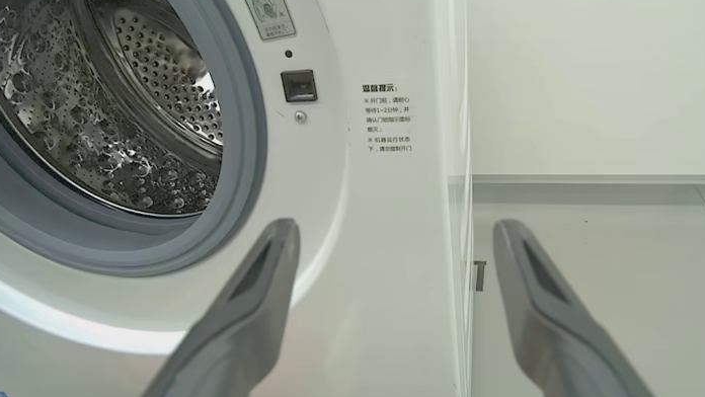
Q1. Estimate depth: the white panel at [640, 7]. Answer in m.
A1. 0.746 metres

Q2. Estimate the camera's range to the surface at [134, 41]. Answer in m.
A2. 0.701 metres

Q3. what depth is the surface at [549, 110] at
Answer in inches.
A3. 34.4 inches

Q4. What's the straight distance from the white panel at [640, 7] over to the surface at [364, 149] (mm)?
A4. 674 millimetres

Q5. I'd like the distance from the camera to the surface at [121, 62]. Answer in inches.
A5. 28.1 inches

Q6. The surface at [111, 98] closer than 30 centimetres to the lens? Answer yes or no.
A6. No

